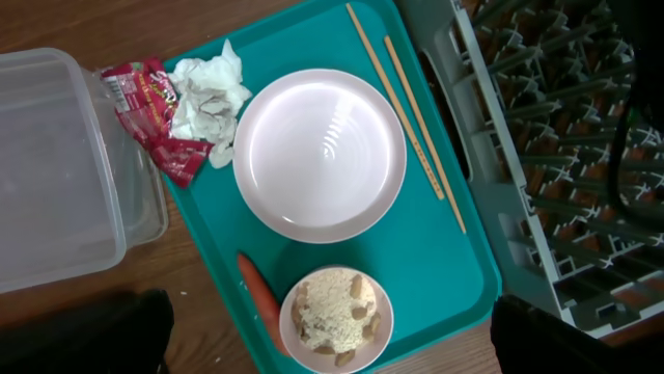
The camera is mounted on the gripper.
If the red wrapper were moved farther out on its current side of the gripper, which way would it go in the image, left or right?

left

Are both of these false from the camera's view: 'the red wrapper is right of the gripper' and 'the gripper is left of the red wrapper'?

yes

